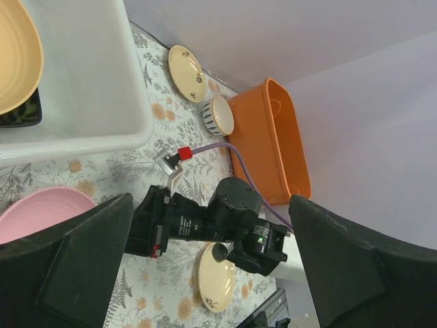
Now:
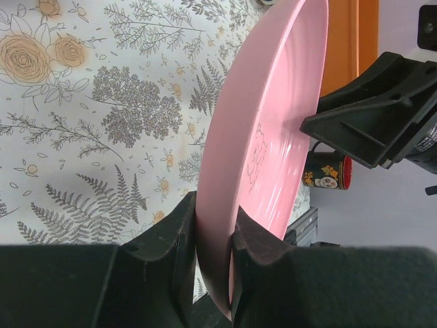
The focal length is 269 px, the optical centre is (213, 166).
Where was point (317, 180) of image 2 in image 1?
hidden
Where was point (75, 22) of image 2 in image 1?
[88, 171]
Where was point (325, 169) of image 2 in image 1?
hidden
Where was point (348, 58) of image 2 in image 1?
[276, 167]
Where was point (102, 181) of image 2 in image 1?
hidden
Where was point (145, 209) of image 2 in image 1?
[131, 296]
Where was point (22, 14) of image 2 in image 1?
[60, 173]
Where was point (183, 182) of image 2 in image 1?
[159, 272]
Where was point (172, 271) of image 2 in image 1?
on the gripper
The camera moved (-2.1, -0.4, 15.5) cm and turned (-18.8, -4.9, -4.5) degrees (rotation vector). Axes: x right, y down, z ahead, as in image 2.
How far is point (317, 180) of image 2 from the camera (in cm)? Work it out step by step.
Same point in image 1: hidden, so can't triangulate
Estimated depth ≈ 74.0 cm
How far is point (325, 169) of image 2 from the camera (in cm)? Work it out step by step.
Same point in image 1: hidden, so can't triangulate
Estimated depth ≈ 71.5 cm
